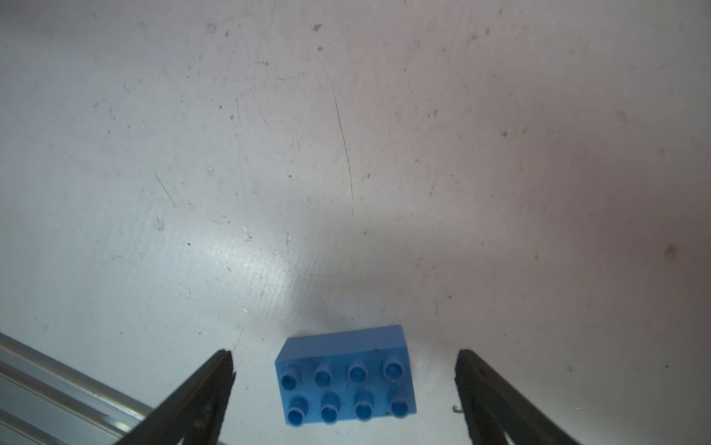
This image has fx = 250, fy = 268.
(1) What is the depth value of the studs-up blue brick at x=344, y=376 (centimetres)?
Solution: 11 centimetres
